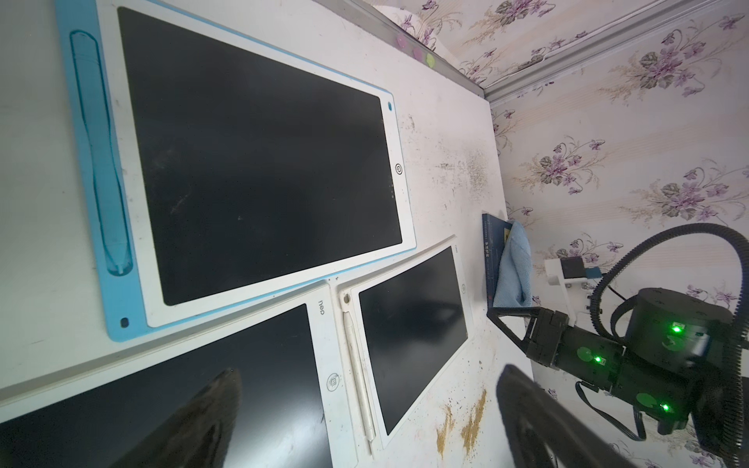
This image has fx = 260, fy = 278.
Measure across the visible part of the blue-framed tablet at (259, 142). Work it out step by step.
Real size ≈ 28.6 cm
Opposite edges: (81, 171), (396, 121)
Apparent size = √((396 − 81)² + (171 − 121)²) = 319 px
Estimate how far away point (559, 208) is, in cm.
62.7
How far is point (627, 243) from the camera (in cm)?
55.7
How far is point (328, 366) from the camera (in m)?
0.23
